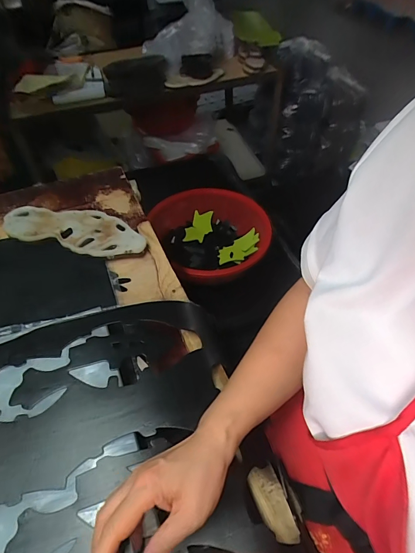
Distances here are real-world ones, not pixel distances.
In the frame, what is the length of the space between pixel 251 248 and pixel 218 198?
221 millimetres

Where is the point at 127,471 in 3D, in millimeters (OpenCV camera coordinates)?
(-85, 208, 374)

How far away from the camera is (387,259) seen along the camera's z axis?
0.788 ft

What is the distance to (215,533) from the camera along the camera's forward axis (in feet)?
1.095

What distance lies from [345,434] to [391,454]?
3.4cm

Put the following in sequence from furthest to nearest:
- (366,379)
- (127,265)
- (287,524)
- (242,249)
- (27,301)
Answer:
(242,249) > (127,265) > (27,301) > (287,524) > (366,379)

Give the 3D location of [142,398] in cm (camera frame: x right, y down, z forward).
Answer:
(-7.8, 14.5, 42.1)

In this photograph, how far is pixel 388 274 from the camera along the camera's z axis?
23.9cm

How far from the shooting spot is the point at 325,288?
0.273 metres

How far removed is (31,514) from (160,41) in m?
1.525

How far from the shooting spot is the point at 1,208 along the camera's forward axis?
0.737m

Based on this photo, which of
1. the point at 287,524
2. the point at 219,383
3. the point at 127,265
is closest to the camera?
the point at 287,524

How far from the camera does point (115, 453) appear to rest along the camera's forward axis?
386 millimetres

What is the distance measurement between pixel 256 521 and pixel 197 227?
102.5 centimetres

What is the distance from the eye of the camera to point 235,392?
1.165 ft

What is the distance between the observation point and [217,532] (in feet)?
1.100

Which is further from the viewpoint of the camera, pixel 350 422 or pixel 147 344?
pixel 147 344

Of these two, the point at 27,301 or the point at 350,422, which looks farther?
the point at 27,301

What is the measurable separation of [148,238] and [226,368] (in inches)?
11.26

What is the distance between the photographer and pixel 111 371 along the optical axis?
1.474ft

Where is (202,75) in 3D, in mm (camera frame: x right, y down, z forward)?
(-20, -795, 1395)

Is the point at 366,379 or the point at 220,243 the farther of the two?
the point at 220,243

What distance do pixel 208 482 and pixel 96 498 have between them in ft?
0.451
